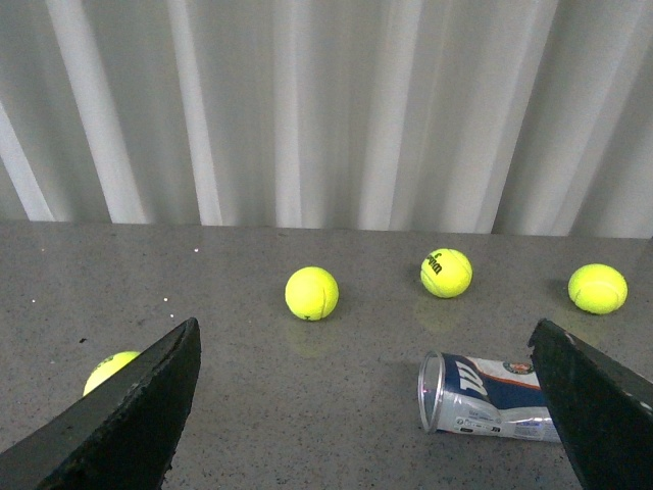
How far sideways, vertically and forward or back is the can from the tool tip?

Right: 14.1 centimetres, then down: 22.9 centimetres, then forward: 17.6 centimetres.

